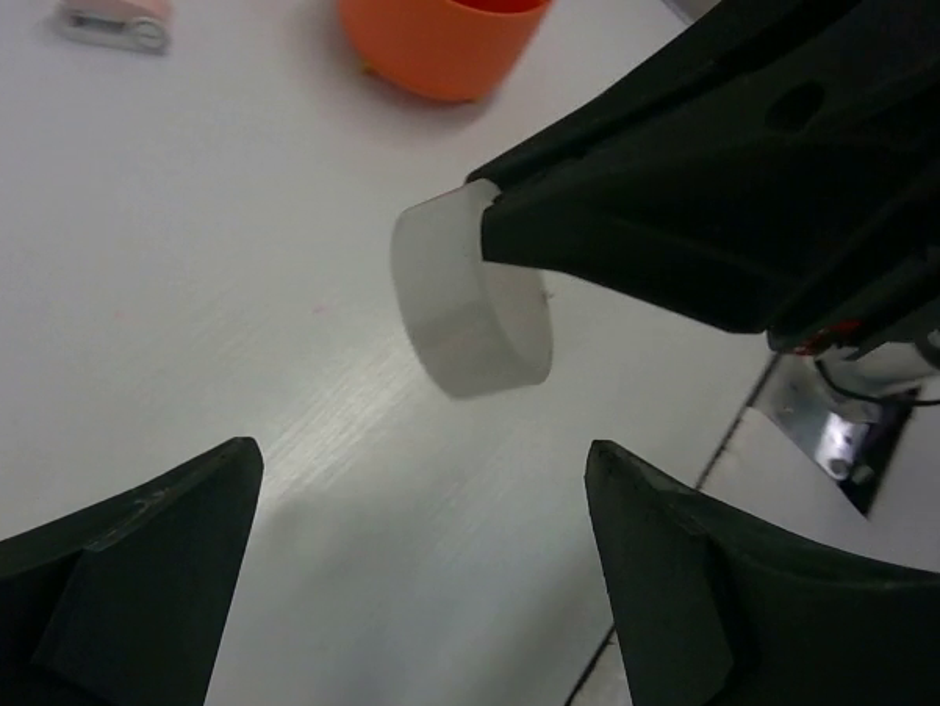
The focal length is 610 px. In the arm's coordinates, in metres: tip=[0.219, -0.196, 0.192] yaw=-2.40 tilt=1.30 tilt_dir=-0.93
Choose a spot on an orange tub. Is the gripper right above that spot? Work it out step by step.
Orange tub: pixel (448, 50)
Where the gripper would land: (309, 552)
Gap right in the picture ≈ 0.055 m
Gap up in the picture ≈ 0.316 m
Picture right, in the arm's axes = (cos(yaw), sin(yaw)) = (cos(-2.40), sin(-2.40)) = (-0.737, -0.675)
Picture up, in the arm's axes = (-sin(yaw), cos(yaw)) = (0.675, -0.737)
Move = gap right × picture right + gap up × picture up = 0.055 × (-0.737, -0.675) + 0.316 × (0.675, -0.737) = (0.173, -0.270) m
New position = tip + move = (0.219, -0.196) + (0.173, -0.270) = (0.392, -0.466) m
Distance to move = √(0.173² + (-0.270)²) = 0.321 m
Lined up (within 0.02 m)? 0.321 ≥ 0.02, so no
